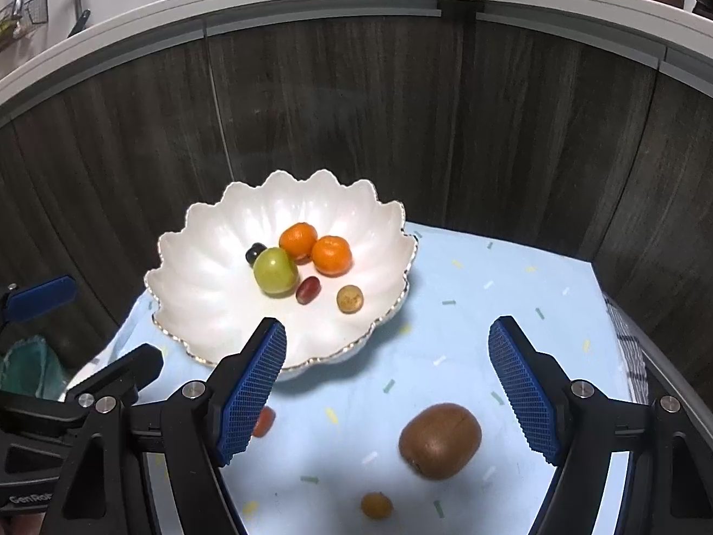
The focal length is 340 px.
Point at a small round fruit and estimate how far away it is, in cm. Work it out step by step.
Position in the image: (274, 270)
Endpoints: (263, 251), (287, 293)
Span in the image = sqrt((287 - 263)^2 + (293 - 251)^2) = 48 px
Physical span ≈ 4.9 cm
Depth = focal length * physical span / span in the image = 340 * 4.9 / 48 = 34.7 cm
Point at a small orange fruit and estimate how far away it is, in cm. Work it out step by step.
Position in the image: (332, 252)
Endpoints: (311, 256), (352, 256)
Span in the image = 352 - 311 = 41 px
Physical span ≈ 4.5 cm
Depth = focal length * physical span / span in the image = 340 * 4.5 / 41 = 37.3 cm
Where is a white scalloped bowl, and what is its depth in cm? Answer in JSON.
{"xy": [211, 299], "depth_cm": 33.0}
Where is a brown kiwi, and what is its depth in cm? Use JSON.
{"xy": [443, 437], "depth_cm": 19.6}
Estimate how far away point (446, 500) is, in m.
0.191
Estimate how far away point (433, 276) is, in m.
0.377
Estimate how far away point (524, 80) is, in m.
0.443
